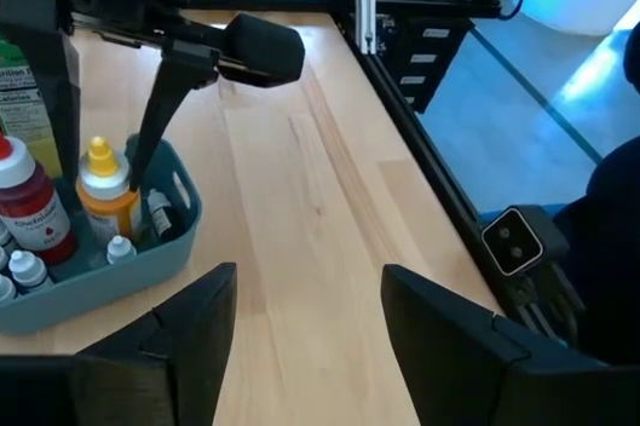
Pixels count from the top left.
end effector proximity winner the orange bottle located at (111, 202) vs the red-capped bottle located at (17, 184) - The orange bottle
